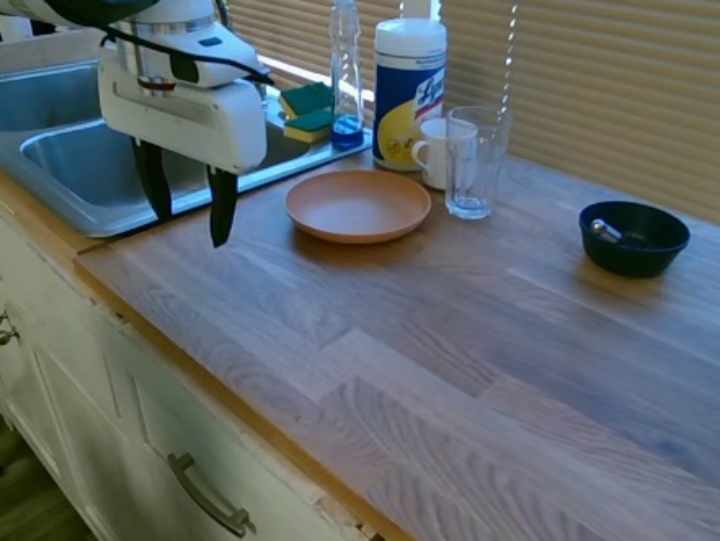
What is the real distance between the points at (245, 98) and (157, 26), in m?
0.090
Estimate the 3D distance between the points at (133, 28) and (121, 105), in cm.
11.5
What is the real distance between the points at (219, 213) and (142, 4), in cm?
20.9
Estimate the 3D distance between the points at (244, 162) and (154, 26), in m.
0.131
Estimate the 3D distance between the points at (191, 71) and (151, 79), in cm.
6.2
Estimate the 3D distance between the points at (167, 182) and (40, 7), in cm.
24.9
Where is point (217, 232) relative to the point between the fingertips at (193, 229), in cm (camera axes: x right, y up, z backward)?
3.5, -0.5, 4.0
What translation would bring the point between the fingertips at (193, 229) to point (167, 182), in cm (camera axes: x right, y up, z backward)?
-2.8, 5.1, -0.2
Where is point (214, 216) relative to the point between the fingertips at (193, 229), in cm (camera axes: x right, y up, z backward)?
3.4, 1.0, 5.1
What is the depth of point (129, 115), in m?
0.632
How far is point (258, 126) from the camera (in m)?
0.570
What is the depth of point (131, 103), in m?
0.623
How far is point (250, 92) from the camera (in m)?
0.559
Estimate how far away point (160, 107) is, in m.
0.600
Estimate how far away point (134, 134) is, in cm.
65.3
